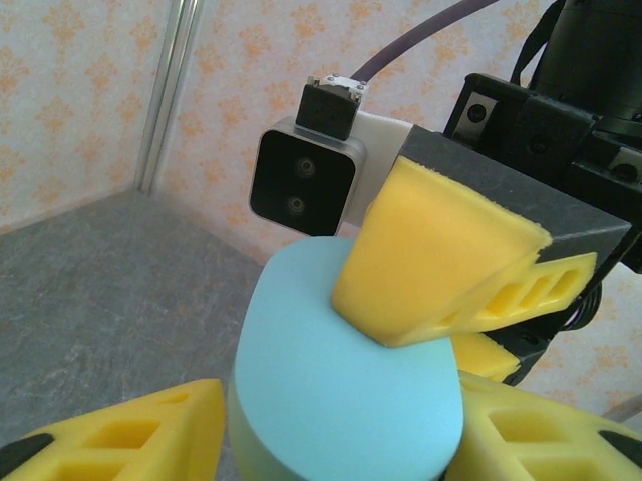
Which sits closer to the camera, the surface at (262, 160) or the case at (341, 392), in this frame? the case at (341, 392)
Which sits closer to the camera, the surface at (550, 179) or the surface at (359, 148), in this frame? the surface at (550, 179)
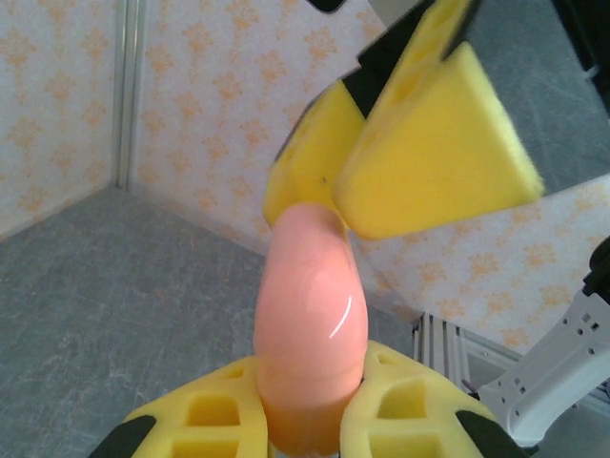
Which sits closer to the camera, the pink charging case at (311, 305) or the surface at (153, 204), in this frame? the pink charging case at (311, 305)
Which sits closer to the camera, the surface at (541, 231) or the surface at (319, 406), in this frame? the surface at (319, 406)
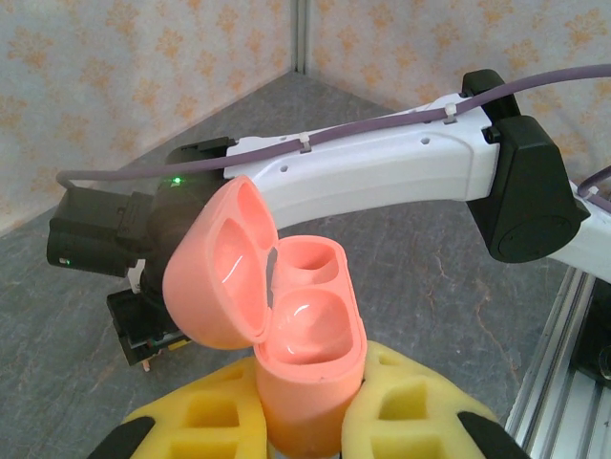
Which sits closer to the camera, the surface at (106, 224) or the salmon-pink charging case at (310, 335), in this frame? the salmon-pink charging case at (310, 335)
Which sits closer to the camera, the surface at (178, 55) or the surface at (498, 158), in this frame? the surface at (498, 158)
